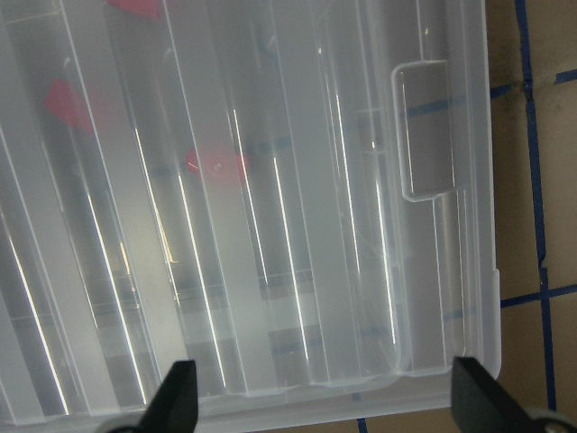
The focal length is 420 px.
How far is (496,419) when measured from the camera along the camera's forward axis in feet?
0.372

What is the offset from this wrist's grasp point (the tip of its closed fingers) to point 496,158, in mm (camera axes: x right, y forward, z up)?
(206, 288, 119)

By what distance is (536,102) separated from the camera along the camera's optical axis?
0.434m

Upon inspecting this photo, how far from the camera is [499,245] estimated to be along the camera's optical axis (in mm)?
471

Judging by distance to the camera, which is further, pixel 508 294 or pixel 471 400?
pixel 508 294

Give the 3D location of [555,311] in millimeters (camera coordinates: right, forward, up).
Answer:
(311, 493, -116)

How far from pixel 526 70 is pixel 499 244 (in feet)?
0.612

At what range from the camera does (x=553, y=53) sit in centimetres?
42.2

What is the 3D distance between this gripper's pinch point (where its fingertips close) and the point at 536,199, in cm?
40.1

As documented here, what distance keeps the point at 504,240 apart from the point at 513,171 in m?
0.078

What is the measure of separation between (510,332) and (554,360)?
0.072m

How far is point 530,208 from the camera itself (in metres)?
0.461

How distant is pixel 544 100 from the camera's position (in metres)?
0.433

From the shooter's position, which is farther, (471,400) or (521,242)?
(521,242)

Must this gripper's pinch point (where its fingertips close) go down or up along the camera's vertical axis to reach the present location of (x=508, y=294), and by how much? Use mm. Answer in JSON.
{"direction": "down", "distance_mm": 34}

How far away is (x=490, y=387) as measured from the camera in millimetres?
123

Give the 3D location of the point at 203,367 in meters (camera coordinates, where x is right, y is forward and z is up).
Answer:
(-0.079, 0.361, -0.133)

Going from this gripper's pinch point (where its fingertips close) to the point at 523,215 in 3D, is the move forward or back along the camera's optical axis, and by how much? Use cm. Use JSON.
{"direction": "forward", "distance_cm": 30.3}

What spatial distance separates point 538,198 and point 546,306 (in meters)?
0.133

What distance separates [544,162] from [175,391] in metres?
0.459

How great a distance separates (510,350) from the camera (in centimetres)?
50.5

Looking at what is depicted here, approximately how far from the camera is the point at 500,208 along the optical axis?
0.461 m

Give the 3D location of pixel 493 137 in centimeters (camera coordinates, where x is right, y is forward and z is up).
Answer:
(21.2, 44.2, 8.1)

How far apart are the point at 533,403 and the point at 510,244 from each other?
22.0 centimetres
